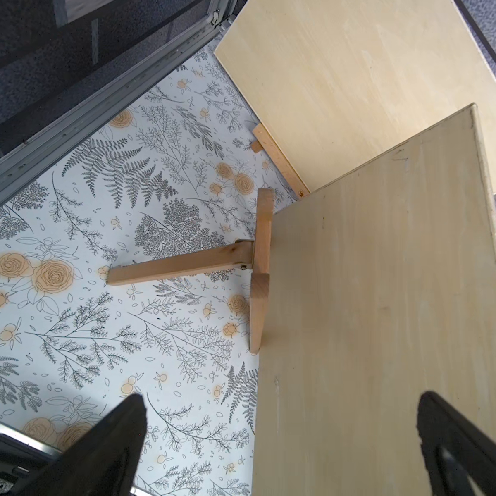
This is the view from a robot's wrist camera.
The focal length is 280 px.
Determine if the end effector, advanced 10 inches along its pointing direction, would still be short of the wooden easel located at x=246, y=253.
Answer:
No.
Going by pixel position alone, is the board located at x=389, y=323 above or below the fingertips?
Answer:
Above.
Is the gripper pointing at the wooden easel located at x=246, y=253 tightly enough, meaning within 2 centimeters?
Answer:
No.
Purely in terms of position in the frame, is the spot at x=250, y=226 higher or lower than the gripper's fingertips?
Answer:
Higher.
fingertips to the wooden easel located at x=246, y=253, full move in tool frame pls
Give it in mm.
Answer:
30 left; 32 down; 160 forward
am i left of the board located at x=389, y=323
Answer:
Yes.
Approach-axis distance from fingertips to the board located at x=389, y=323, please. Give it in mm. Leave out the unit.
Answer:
132
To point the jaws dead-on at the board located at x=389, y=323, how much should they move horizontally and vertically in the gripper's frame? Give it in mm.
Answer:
99 right; 82 down
